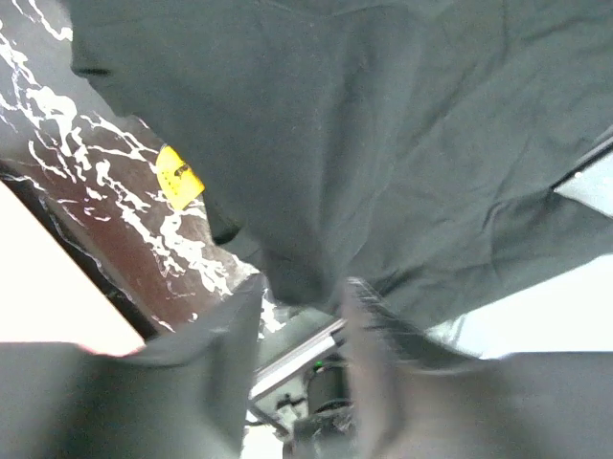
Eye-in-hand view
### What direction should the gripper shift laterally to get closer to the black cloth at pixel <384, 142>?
Right.

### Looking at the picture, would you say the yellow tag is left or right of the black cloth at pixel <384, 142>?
Left.

